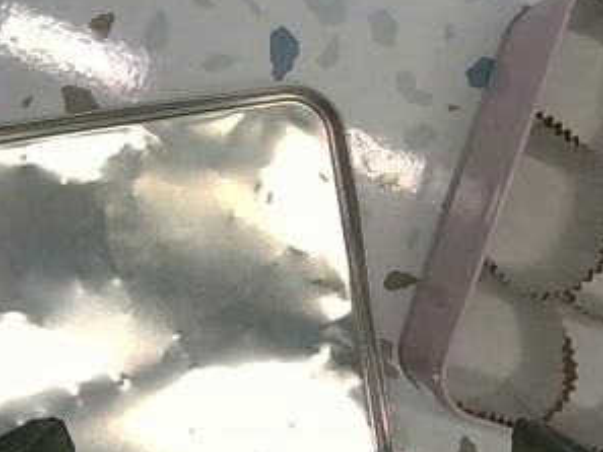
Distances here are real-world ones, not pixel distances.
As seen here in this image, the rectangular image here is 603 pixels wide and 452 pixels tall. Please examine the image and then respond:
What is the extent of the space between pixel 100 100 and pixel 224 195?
62mm

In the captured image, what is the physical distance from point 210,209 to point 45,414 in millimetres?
110

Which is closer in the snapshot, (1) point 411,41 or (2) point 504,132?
(2) point 504,132

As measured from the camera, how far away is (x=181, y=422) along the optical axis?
336 mm

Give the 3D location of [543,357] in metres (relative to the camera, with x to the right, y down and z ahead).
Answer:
(0.104, 0.057, 0.335)

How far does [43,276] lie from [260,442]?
11.6 cm

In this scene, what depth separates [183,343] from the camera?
1.101ft

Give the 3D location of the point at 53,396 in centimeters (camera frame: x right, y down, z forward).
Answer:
(-10.3, 7.1, 32.8)

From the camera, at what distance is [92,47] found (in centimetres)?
32.9

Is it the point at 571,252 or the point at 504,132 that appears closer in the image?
the point at 504,132

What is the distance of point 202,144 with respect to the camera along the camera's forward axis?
33.5cm

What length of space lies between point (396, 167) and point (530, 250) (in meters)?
0.070

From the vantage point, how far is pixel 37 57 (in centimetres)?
32.5

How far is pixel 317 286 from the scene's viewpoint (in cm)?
34.4

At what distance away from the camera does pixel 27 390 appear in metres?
0.326

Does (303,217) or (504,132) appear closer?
(504,132)

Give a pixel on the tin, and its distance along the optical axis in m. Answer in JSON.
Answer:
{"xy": [492, 177], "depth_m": 0.313}

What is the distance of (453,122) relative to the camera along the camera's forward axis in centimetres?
35.3
